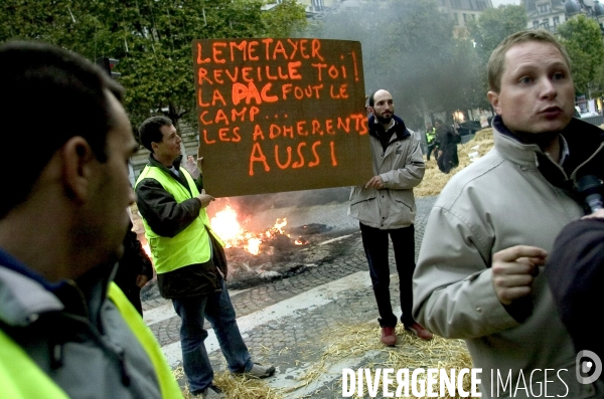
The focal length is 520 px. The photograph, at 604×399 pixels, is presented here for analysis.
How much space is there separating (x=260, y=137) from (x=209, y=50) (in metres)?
0.71

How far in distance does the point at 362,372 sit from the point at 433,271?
234 centimetres

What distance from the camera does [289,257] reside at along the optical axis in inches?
311

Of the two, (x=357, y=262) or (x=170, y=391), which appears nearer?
(x=170, y=391)

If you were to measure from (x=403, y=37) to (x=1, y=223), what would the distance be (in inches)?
1297

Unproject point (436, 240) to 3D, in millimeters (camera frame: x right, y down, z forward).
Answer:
(455, 140, 1750)

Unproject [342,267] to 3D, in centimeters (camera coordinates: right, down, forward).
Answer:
(56, 93, 704)

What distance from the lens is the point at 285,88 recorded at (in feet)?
12.6

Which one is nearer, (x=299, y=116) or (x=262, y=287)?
(x=299, y=116)

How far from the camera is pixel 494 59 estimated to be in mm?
1922

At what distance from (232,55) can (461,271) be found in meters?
2.62

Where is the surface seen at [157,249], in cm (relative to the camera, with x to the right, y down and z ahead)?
(-103, 36, 368)

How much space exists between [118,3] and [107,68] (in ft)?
52.1

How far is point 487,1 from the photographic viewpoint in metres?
49.3

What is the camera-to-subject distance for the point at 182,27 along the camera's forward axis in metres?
20.4

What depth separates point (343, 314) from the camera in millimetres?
5215

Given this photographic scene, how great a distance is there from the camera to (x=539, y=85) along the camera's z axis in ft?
5.80

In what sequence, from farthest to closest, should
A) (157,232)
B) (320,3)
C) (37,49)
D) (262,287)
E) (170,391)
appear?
(320,3) > (262,287) > (157,232) > (170,391) > (37,49)

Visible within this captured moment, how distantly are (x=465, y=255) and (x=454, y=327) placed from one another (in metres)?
0.23

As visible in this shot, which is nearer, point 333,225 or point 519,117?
point 519,117

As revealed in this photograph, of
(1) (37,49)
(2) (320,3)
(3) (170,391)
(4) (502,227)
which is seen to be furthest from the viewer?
(2) (320,3)

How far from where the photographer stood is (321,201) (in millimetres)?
13320

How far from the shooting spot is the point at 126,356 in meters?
1.16
